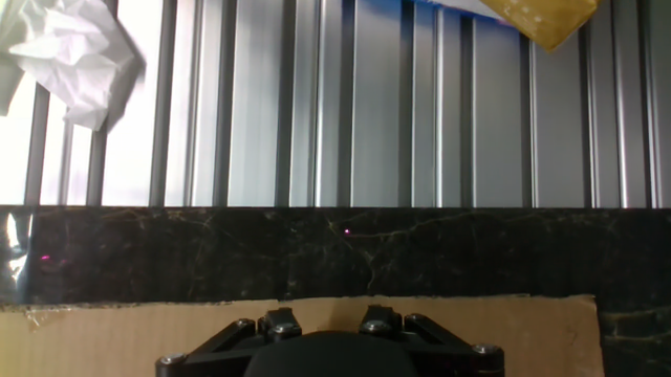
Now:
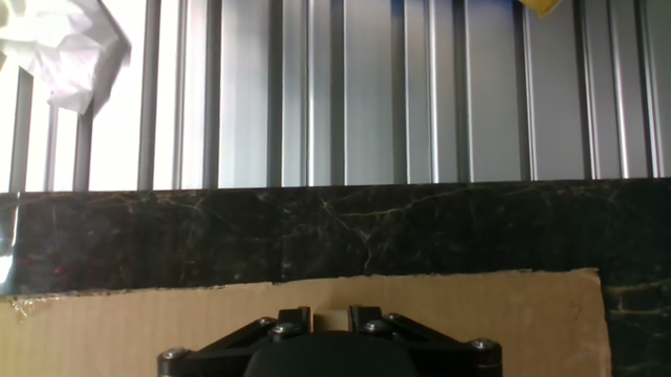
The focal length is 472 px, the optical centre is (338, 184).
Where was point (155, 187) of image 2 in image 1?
[166, 204]
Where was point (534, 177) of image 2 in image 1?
[535, 204]
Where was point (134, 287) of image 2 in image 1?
[144, 301]
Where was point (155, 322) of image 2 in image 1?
[164, 335]
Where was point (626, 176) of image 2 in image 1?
[625, 206]
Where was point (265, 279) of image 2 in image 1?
[271, 296]
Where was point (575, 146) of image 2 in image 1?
[576, 174]
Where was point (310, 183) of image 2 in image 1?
[317, 204]
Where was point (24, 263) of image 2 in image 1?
[38, 274]
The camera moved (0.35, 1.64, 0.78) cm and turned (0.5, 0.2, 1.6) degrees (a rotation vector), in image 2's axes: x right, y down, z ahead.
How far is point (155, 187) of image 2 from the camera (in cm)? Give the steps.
In image 1: (166, 204)
Lens distortion: small
Without the rotation = (166, 204) rotated by (-0.5, -0.2, -1.6) degrees = (165, 213)
Shift in y = 213 - 187 = 26 px
Pixels from centre = 213 - 184 = 29 px
Depth = (focal length * move down - pixels from centre * move ahead) / shift = (472 * 1.64 - 29 * 0.78) / 26 = (774.08 - 22.62) / 26 = 751.46 / 26 = 28.9 cm
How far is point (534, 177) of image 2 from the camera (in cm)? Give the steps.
In image 1: (535, 204)
Lens distortion: small
Without the rotation = (535, 204) rotated by (-0.5, -0.2, -1.6) degrees = (534, 203)
Shift in y = 203 - 177 = 26 px
Pixels from centre = 203 - 184 = 19 px
Depth = (focal length * move down - pixels from centre * move ahead) / shift = (472 * 1.64 - 19 * 0.78) / 26 = (774.08 - 14.82) / 26 = 759.26 / 26 = 29.2 cm
